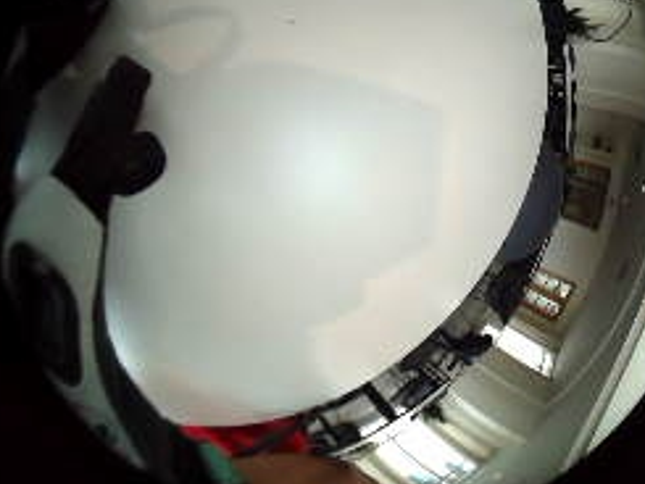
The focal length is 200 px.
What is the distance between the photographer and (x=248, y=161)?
67mm

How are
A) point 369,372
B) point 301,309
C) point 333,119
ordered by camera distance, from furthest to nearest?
point 369,372, point 301,309, point 333,119

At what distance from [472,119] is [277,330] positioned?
18.2cm

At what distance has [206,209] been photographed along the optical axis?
6.9 cm

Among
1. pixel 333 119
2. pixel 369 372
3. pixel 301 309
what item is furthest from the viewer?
pixel 369 372

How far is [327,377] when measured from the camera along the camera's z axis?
14.7 centimetres

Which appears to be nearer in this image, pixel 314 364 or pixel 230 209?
pixel 230 209

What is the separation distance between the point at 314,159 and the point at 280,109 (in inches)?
0.92

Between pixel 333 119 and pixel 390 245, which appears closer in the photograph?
pixel 333 119

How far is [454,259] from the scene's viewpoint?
154mm

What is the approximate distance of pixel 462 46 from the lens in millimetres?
64

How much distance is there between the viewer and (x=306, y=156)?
0.073 meters

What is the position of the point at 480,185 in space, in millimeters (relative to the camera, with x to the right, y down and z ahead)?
(131, -42, 129)

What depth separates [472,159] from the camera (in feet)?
0.364

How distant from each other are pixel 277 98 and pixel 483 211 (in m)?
0.191

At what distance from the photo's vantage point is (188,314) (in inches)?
3.38

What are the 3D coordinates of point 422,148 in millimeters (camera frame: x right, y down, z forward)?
(54, -49, 90)

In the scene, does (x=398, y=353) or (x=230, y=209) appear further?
(x=398, y=353)

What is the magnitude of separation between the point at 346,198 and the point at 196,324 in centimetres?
9.8

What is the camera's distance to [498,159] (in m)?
0.128

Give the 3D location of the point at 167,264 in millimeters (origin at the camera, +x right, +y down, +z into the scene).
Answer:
(-65, 12, 73)

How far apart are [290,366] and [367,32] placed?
191 mm

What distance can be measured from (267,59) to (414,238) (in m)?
0.120
